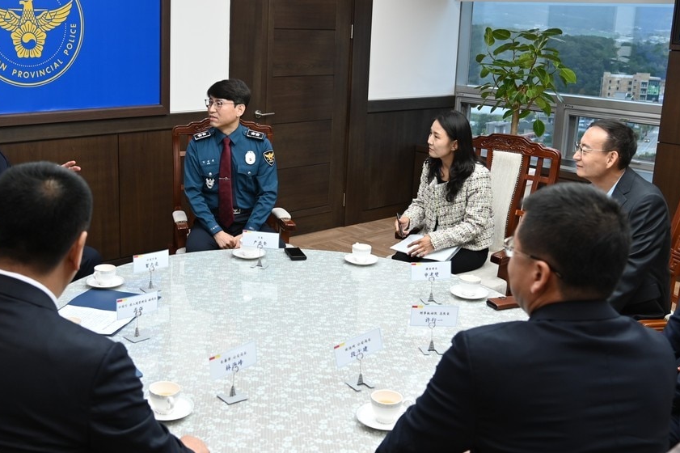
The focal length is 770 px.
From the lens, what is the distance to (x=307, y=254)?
10.6 ft

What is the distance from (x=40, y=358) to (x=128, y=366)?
0.51 ft

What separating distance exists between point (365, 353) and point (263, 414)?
1.12ft

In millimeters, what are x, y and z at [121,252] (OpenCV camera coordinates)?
(-1408, 171, 4872)

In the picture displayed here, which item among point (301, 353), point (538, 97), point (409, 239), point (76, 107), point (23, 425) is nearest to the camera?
point (23, 425)

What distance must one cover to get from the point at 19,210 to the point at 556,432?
1026 millimetres

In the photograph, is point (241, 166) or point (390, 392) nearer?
point (390, 392)

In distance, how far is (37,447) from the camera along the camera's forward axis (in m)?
1.30

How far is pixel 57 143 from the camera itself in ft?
14.3

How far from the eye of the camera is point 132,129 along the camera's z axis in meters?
4.69

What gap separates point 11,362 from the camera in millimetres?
1282

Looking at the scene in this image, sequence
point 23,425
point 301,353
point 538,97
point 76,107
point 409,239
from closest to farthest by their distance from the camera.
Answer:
point 23,425
point 301,353
point 409,239
point 76,107
point 538,97

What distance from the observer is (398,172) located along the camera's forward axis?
6.67 metres

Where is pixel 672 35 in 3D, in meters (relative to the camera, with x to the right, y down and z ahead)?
(2.17, -1.26, 5.32)

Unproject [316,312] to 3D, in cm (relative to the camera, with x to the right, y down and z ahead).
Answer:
(-8, 29, 258)

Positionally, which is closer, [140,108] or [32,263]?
[32,263]

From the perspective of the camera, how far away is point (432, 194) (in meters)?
3.90

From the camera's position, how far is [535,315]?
1.44 metres

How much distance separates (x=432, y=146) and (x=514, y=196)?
1.61 feet

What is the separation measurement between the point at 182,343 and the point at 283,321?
14.1 inches

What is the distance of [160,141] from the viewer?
4.86 meters

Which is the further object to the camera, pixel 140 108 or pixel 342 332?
pixel 140 108

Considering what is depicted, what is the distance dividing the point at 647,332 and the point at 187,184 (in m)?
2.78
